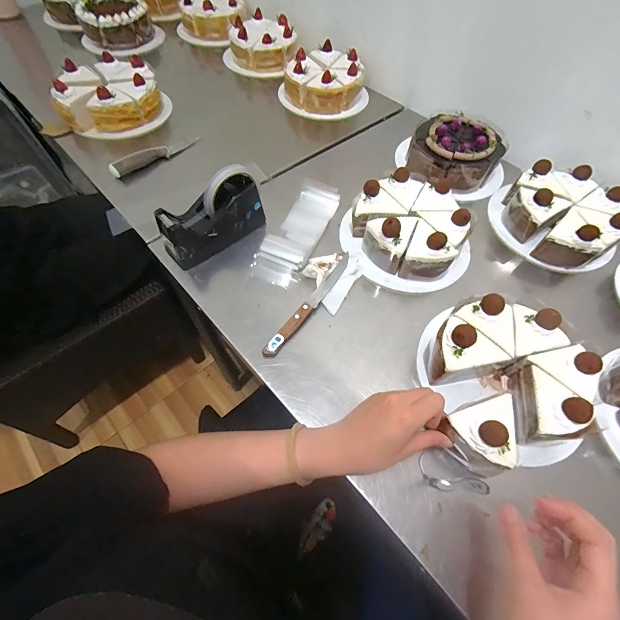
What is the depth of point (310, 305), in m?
0.444
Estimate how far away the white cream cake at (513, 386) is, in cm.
37.4
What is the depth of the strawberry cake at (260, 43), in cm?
81.4
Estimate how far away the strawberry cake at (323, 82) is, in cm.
72.0
